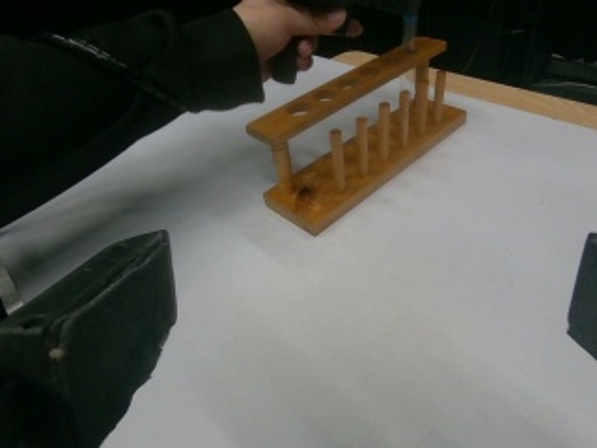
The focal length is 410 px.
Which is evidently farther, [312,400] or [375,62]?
[375,62]

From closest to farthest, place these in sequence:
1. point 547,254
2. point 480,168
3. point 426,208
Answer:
1. point 547,254
2. point 426,208
3. point 480,168

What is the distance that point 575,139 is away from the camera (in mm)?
389

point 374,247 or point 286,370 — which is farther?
point 374,247

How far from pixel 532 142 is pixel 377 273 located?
0.779ft

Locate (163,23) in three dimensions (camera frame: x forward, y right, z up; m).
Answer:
(0.307, -0.099, 0.149)

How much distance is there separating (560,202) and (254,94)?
0.274 metres

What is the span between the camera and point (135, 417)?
0.247 m

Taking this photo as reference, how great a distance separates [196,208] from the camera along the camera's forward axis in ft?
1.301

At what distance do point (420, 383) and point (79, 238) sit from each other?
1.065ft

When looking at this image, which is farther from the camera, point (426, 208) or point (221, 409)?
point (426, 208)

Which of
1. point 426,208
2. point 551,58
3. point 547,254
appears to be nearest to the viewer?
point 547,254

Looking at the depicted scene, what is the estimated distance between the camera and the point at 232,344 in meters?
0.274

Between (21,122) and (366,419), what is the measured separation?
277 mm

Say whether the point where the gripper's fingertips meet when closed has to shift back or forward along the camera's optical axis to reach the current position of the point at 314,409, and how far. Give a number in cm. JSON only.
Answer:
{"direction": "forward", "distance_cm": 12.0}

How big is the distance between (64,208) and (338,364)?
33.5 centimetres

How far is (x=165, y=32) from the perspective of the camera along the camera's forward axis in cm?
30.5

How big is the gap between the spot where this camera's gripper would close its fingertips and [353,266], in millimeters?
202

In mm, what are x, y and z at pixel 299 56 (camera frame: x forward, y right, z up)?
(369, 2, 152)

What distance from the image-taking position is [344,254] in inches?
12.64

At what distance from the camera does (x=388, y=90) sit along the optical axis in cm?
53.5

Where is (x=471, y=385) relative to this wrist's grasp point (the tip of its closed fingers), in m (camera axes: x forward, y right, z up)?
(0.115, 0.082, -0.087)

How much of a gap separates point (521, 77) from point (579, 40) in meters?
0.575

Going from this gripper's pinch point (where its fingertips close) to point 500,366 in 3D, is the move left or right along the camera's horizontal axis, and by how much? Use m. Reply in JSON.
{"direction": "right", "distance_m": 0.103}

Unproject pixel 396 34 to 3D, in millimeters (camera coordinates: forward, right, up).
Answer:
(1536, 380, 732)

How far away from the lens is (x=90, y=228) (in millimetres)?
398

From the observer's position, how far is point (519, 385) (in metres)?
0.221
